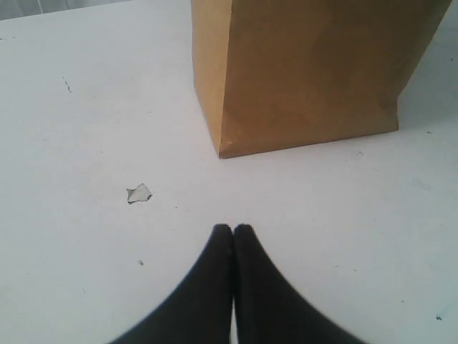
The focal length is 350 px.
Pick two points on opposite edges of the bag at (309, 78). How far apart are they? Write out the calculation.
Actual size: about 21.4 cm
Endpoints: (195, 78), (408, 78)
Size in pixels = 408 - 195 = 213 px
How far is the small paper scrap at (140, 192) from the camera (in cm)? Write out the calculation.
Actual size: about 1.8 cm
Endpoints: (128, 195), (149, 191)
Size in pixels = sqrt((149 - 128)^2 + (195 - 191)^2) = 21 px
Distance = focal length * actual size / size in pixels = 350 * 1.8 / 21 = 30.0 cm
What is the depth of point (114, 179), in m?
0.32
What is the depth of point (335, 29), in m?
0.28
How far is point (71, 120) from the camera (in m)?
0.38
